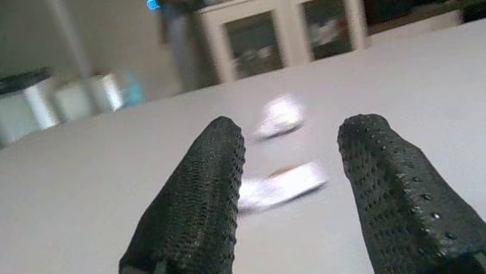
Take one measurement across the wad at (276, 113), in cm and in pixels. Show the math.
Real size ~ 4.6 cm
Opposite edges: (272, 101), (283, 133)
Size in the image = sqrt((283 - 272)**2 + (133 - 101)**2) = 34 px
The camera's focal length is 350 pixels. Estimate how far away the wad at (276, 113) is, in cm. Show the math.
Distance = focal length * real size / size in the image = 350 * 4.6 / 34 = 47.4 cm
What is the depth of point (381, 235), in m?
0.074
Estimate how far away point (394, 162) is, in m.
0.071
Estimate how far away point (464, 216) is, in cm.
6.2
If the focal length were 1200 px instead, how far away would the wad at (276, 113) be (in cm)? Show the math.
Distance = focal length * real size / size in the image = 1200 * 4.6 / 34 = 162.4 cm
